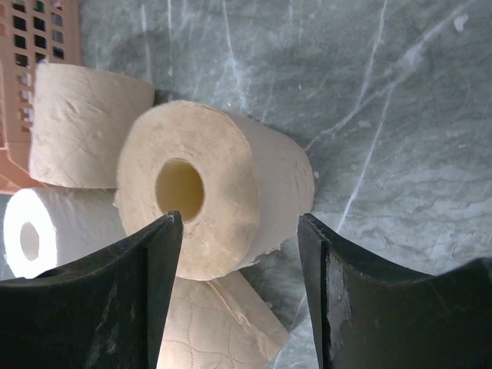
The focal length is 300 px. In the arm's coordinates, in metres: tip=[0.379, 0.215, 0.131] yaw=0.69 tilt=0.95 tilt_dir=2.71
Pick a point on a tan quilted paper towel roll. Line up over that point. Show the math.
Tan quilted paper towel roll: at (236, 177)
Going straight down, the gripper lands at: (264, 211)
Gap right in the image ≈ -0.013 m
Gap up in the image ≈ 0.019 m
Image right, in the arm's axes = (cos(yaw), sin(yaw)) = (cos(0.69), sin(0.69)) = (0.771, 0.637)
Image up, in the arm's axes = (-sin(yaw), cos(yaw)) = (-0.637, 0.771)
Move = gap right * image right + gap up * image up = -0.013 * (0.771, 0.637) + 0.019 * (-0.637, 0.771) = (-0.022, 0.006) m
Goal = tip + move = (0.379, 0.215) + (-0.022, 0.006) = (0.357, 0.221) m
Length of the move = sqrt((-0.022)^2 + 0.006^2) = 0.023 m
Lined up before the move (within 0.02 m)? 0.023 >= 0.02, so no
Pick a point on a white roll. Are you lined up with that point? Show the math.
White roll: at (54, 226)
Going straight down, the gripper lands at: (264, 211)
Gap right in the image ≈ -0.216 m
Gap up in the image ≈ -0.032 m
Image right, in the arm's axes = (cos(yaw), sin(yaw)) = (cos(0.69), sin(0.69)) = (0.771, 0.637)
Image up, in the arm's axes = (-sin(yaw), cos(yaw)) = (-0.637, 0.771)
Move = gap right * image right + gap up * image up = -0.216 * (0.771, 0.637) + (-0.032) * (-0.637, 0.771) = (-0.146, -0.162) m
Goal = tip + move = (0.379, 0.215) + (-0.146, -0.162) = (0.233, 0.053) m
Length of the move = sqrt((-0.146)^2 + (-0.162)^2) = 0.218 m
Lined up (within 0.02 m)? 0.218 >= 0.02, so no
